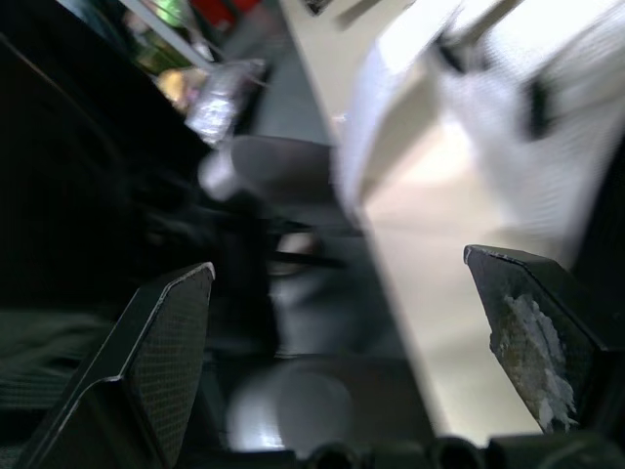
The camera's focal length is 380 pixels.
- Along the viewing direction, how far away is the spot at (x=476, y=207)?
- It's 14.7 centimeters away.
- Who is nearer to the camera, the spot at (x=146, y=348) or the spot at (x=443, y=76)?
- That would be the spot at (x=146, y=348).
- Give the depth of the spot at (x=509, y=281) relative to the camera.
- It's roughly 8.2 centimeters from the lens.
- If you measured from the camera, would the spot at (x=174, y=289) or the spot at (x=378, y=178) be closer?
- I'd say the spot at (x=174, y=289).
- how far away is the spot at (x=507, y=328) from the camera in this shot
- Close to 8.4 centimeters.
